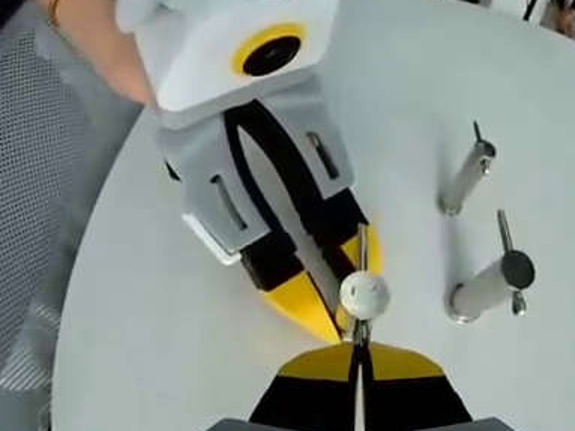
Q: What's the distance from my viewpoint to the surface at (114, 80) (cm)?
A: 13 cm.
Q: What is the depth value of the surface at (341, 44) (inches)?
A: 12 in.
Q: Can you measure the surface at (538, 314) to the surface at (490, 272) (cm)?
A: 9 cm.
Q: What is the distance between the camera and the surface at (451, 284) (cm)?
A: 17 cm.
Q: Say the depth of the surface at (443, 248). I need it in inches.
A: 7 in.
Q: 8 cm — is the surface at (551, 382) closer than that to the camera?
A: Nope.
